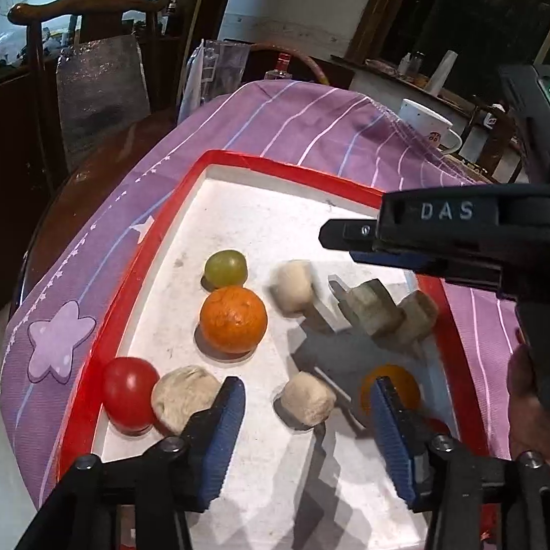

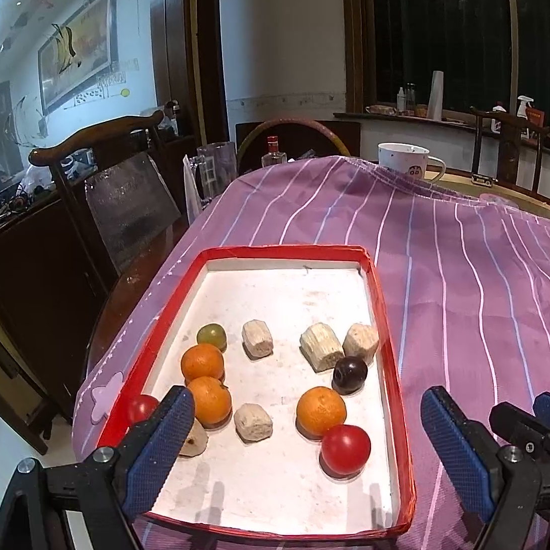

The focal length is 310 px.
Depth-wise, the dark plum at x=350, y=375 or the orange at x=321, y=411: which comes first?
the orange
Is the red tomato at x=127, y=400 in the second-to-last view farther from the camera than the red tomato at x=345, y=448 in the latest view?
nope
